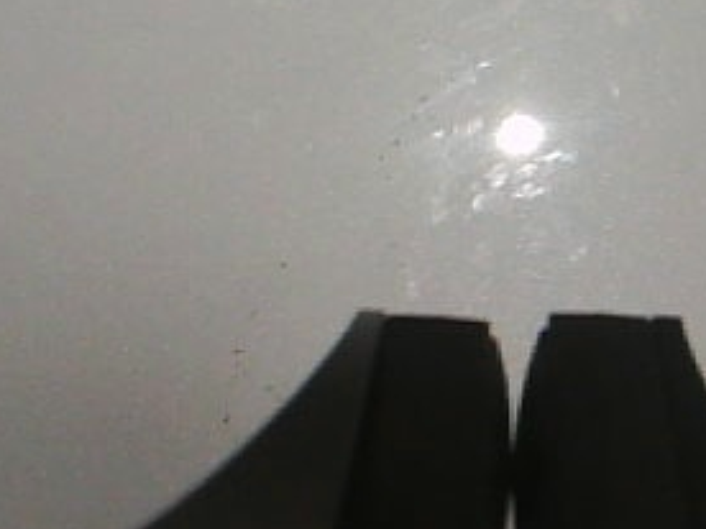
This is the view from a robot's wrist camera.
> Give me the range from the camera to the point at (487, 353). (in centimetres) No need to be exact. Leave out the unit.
11
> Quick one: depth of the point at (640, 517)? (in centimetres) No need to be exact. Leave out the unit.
9
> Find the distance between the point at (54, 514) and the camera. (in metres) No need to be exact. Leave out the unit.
0.39
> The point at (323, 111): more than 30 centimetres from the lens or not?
yes
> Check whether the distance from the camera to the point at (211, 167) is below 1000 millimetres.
yes
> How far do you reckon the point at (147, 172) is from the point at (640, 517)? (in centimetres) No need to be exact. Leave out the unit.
35
